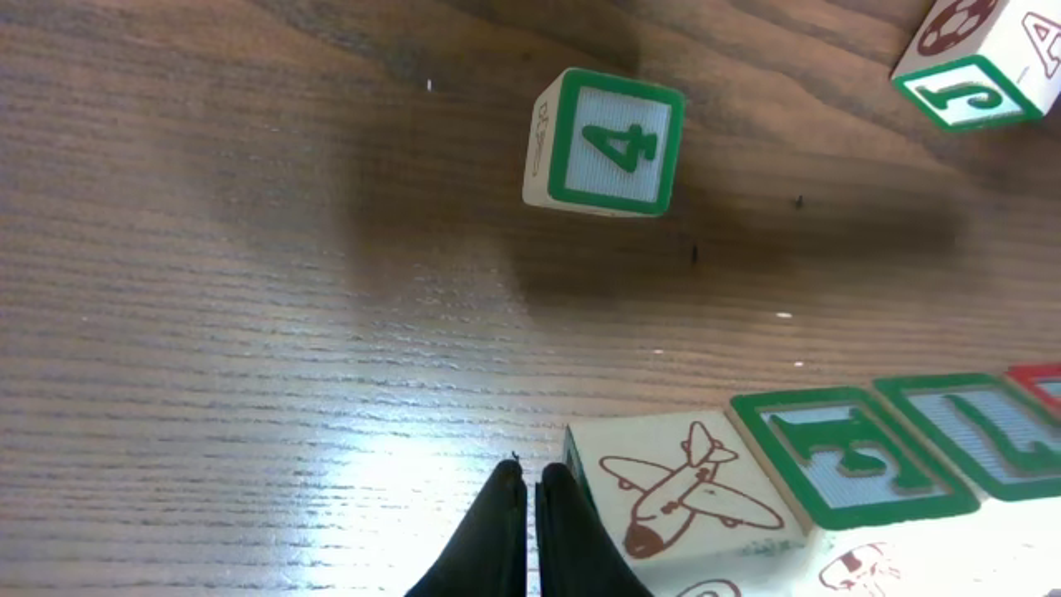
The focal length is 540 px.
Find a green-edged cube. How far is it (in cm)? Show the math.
Pixel: (605, 121)
Edges: (594, 212), (613, 77)
Span in the image = √((613 - 594)² + (212 - 77)²) = 136 px
Physical span ≈ 3.0 cm
Distance from the camera = focal length × physical span / span in the image = 540 × 3.0 / 136 = 11.9 cm
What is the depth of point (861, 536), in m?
0.081
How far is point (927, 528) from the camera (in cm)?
8.2
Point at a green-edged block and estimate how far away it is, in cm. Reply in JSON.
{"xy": [864, 475], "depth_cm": 8.7}
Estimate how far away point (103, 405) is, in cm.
13.4
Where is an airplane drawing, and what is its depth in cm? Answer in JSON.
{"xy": [683, 496], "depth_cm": 8.5}
